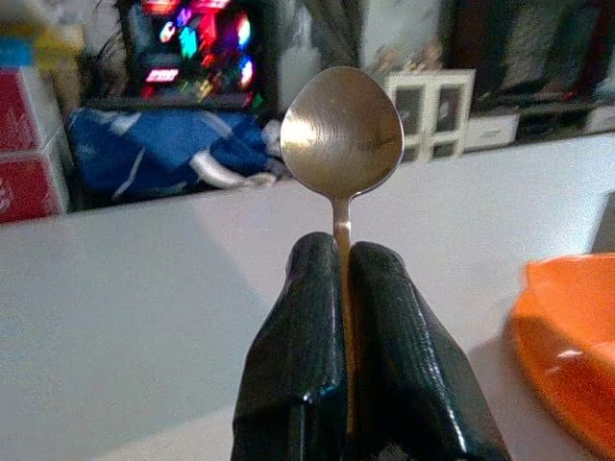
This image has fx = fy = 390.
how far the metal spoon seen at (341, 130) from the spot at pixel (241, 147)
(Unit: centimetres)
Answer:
69.7 centimetres.
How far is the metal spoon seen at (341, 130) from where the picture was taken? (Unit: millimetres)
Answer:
135 millimetres.
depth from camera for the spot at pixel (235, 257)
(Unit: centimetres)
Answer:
44.2 centimetres.
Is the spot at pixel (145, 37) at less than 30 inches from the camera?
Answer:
No.
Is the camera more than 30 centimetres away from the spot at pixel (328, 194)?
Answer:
No.
